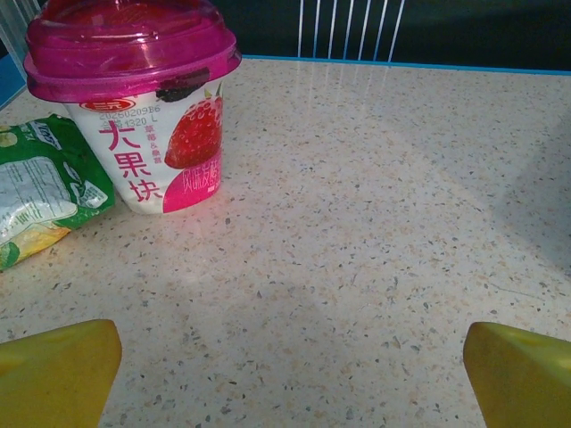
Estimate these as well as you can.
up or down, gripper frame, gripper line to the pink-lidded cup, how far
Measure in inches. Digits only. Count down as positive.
-2.4
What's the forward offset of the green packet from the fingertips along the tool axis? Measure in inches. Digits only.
4.5
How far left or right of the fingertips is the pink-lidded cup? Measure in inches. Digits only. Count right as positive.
-2.6
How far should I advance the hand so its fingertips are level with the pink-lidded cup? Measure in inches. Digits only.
3.6
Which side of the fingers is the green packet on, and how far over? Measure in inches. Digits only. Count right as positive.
-5.3
